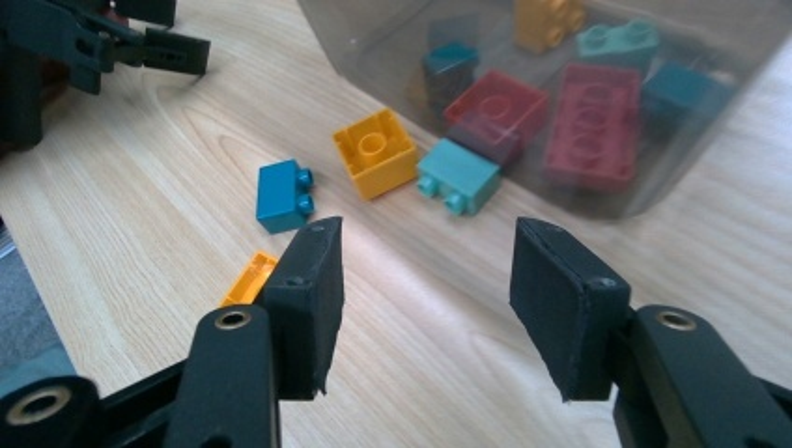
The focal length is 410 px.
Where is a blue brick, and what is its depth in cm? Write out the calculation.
Pixel: (284, 202)
Endpoints: (284, 161), (284, 230)
Size in pixels = 230 - 161 = 69 px
Real size: about 3.4 cm
Distance from the camera = focal length * real size / size in pixels = 410 * 3.4 / 69 = 20.2 cm
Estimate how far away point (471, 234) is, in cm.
17.6
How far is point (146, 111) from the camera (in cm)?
27.6
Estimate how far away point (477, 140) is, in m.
0.173
